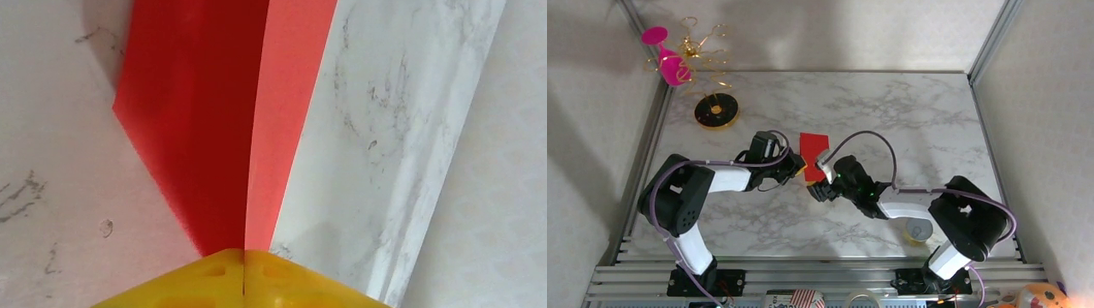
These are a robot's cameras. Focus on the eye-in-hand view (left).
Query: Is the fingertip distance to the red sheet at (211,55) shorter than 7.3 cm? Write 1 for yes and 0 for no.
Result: 1
